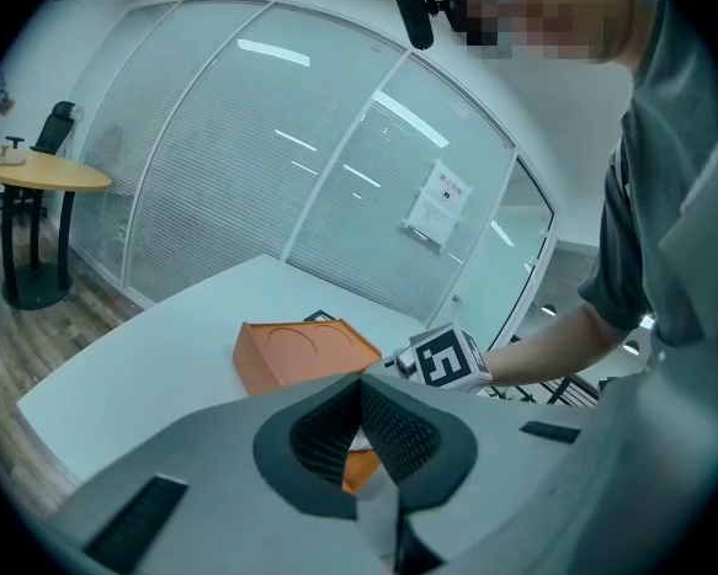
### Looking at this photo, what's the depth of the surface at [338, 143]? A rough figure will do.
That's 83 centimetres.

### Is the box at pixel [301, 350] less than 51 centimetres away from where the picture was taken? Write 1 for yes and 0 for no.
1

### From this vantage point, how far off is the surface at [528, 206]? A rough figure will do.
124 centimetres or so.

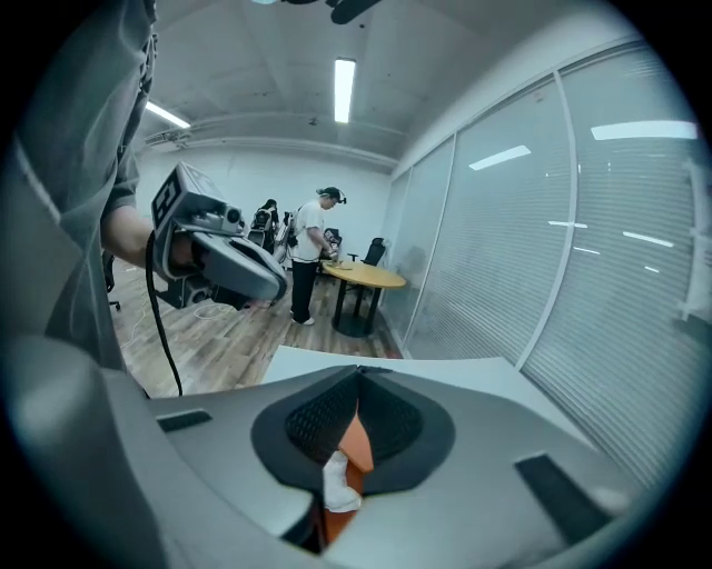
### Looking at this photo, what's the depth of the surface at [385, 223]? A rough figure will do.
That's 331 centimetres.

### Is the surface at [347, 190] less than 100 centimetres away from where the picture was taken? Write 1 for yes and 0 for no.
0

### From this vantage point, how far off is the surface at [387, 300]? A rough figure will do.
255 centimetres or so.

